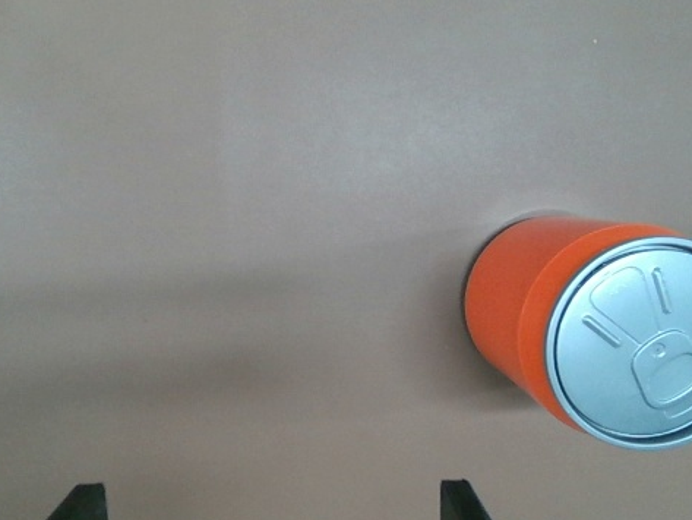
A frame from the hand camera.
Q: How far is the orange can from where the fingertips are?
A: 37.1 cm
